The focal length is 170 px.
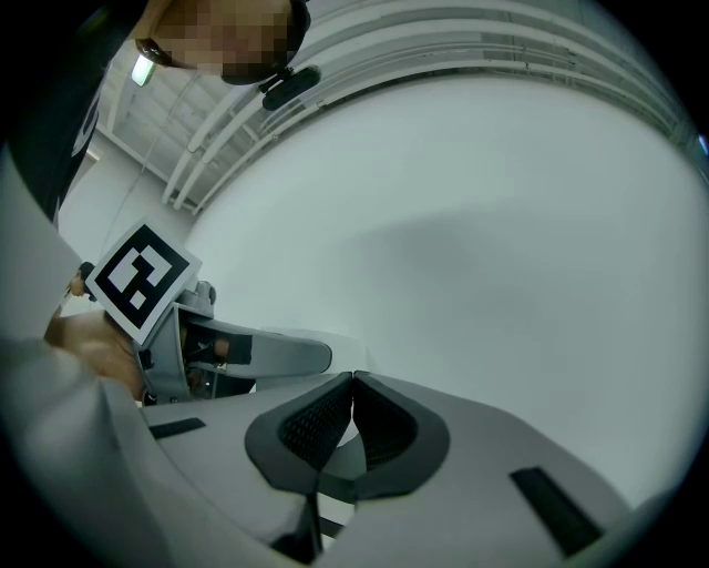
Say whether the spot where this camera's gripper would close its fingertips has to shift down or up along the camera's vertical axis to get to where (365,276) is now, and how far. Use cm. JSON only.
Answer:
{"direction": "up", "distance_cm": 6.3}

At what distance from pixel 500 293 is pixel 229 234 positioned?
0.797 meters

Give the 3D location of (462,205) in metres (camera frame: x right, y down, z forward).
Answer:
(0.155, -0.114, 0.207)

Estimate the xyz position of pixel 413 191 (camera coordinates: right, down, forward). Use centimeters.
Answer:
(9.8, -15.7, 25.3)

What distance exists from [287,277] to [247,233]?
0.317 metres

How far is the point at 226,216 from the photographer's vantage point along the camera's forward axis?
2.293ft

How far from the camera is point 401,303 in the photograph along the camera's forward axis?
7.61 inches

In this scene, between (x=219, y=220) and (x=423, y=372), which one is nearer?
(x=423, y=372)

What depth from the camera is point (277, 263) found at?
12.88 inches

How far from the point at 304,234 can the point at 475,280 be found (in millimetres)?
305

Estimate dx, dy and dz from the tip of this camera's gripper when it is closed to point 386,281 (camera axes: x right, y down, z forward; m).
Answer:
(0.046, -0.057, 0.106)

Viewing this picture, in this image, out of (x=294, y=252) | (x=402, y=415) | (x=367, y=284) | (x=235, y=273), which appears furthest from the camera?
(x=235, y=273)

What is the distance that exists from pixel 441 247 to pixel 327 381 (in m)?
0.195

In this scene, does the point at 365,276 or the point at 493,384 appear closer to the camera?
the point at 493,384

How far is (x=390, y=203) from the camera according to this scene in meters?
0.262

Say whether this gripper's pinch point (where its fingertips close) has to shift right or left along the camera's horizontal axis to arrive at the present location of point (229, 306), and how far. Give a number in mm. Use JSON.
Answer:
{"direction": "left", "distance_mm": 305}

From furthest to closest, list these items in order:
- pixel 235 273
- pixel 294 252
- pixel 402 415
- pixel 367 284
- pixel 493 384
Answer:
pixel 235 273
pixel 294 252
pixel 367 284
pixel 493 384
pixel 402 415

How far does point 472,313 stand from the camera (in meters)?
0.156

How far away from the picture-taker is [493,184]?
197mm

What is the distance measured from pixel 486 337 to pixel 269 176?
897 mm

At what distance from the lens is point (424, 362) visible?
0.519 feet

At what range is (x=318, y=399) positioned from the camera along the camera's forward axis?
71mm

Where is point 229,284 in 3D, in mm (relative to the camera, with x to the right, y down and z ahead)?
(-345, 1, 396)

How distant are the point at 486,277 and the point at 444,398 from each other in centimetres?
15.5

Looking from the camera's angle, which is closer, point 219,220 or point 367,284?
point 367,284

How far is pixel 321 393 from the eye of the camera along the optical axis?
76 mm

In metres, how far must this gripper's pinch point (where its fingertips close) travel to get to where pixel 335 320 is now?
0.116
